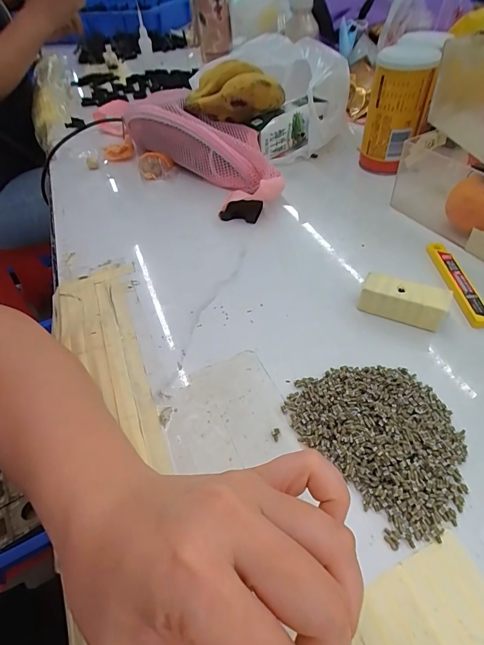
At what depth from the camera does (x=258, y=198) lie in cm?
39.4

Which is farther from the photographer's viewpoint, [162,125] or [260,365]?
[162,125]

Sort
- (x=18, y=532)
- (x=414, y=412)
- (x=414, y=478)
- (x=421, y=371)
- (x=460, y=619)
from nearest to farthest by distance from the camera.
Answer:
(x=460, y=619) < (x=414, y=478) < (x=414, y=412) < (x=421, y=371) < (x=18, y=532)

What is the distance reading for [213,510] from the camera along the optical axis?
0.12m

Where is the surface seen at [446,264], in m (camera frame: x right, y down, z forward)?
(0.189, -0.054, 0.328)

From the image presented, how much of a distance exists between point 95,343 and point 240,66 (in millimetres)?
397

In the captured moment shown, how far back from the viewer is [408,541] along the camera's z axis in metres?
0.19

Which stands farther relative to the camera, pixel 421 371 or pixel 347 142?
pixel 347 142

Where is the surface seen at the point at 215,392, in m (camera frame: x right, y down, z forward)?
(-0.020, 0.052, 0.262)

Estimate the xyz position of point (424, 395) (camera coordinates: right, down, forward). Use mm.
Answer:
(126, 51, 247)

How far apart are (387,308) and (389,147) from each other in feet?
0.82

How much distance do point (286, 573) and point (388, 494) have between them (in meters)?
0.12

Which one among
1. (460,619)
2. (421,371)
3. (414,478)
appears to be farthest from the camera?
(421,371)

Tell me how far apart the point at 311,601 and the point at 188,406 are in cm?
16.1

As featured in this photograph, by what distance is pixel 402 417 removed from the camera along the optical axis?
0.23m

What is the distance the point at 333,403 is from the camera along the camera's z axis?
243 mm

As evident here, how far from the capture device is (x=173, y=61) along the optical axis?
0.97 m

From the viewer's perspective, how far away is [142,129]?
501 mm

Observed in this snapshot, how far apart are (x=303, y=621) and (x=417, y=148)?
0.41 meters

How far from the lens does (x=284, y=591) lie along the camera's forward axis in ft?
0.36

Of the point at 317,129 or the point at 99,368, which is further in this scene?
the point at 317,129

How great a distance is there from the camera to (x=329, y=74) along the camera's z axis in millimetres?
438

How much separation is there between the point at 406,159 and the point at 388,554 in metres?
0.36
